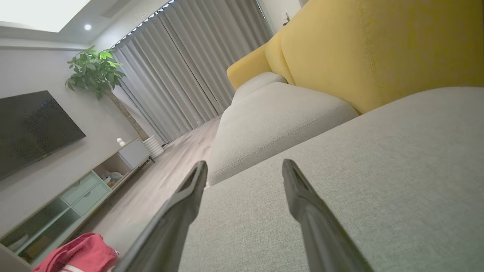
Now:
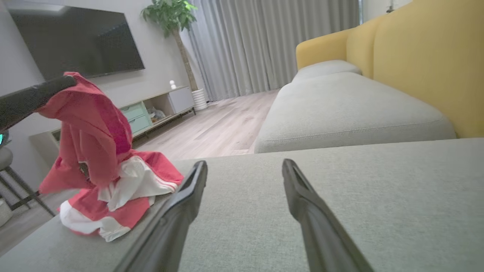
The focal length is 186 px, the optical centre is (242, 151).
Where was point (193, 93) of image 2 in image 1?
[145, 142]
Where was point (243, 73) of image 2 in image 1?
[188, 107]
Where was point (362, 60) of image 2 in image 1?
[281, 68]
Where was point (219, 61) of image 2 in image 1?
[161, 104]
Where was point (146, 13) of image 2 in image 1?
[71, 83]
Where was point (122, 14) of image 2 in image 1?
[46, 91]
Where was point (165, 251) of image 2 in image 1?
on the gripper
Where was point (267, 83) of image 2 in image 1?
[214, 110]
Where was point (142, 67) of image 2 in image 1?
[82, 135]
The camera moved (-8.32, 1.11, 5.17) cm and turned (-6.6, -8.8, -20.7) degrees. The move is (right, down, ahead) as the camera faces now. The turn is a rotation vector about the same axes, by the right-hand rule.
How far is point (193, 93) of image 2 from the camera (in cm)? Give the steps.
Same point in image 1: (145, 142)
Lens distortion: small
Without the rotation = (145, 142) rotated by (6.6, 8.8, 20.7) degrees = (189, 94)
Disparity in x = 189 - 193 = -4 px, too small to triangulate
Depth by eye ≈ 324.8 cm
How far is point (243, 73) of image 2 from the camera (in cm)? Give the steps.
Same point in image 1: (188, 107)
Lens distortion: small
Without the rotation = (188, 107) rotated by (6.6, 8.8, 20.7) degrees = (239, 74)
Disparity in x = 239 - 243 = -4 px, too small to triangulate
Depth by eye ≈ 363.0 cm
